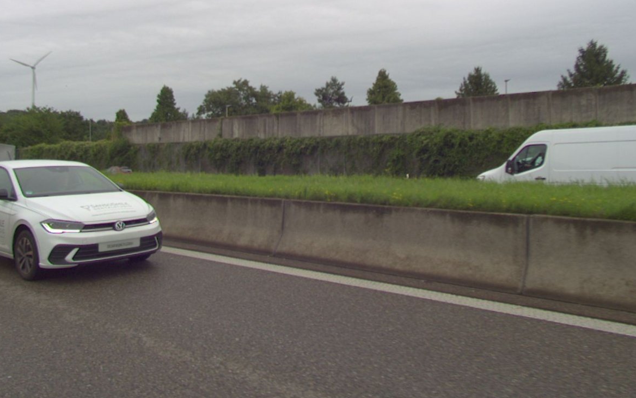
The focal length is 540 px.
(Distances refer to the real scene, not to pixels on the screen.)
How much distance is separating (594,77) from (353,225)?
46.2 metres

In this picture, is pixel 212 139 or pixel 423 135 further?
pixel 212 139

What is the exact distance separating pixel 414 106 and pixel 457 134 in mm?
4359

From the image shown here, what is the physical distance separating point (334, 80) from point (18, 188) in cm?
5703

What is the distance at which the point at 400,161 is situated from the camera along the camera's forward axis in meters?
39.2

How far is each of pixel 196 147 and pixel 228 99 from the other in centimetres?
2354

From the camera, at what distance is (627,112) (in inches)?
1231

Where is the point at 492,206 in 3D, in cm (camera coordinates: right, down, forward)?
(200, 7, 643)

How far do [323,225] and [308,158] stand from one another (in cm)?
3774

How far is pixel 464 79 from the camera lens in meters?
53.6

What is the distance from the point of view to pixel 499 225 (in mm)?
6191

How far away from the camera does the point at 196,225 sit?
30.7ft

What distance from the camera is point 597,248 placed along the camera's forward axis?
5607mm

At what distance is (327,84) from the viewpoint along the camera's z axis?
64.8 m

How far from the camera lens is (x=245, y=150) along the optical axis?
4884 centimetres

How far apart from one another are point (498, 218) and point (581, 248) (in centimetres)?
86

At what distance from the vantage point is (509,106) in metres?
35.2

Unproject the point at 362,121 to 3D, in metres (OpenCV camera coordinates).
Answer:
(3.41, -5.87, 42.05)

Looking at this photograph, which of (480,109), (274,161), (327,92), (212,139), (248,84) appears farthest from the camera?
(248,84)

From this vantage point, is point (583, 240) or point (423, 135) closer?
point (583, 240)

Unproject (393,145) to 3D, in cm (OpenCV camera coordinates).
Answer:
(551, -378, 3983)

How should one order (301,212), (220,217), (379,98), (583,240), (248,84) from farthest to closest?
1. (248,84)
2. (379,98)
3. (220,217)
4. (301,212)
5. (583,240)

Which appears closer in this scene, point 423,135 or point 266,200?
point 266,200
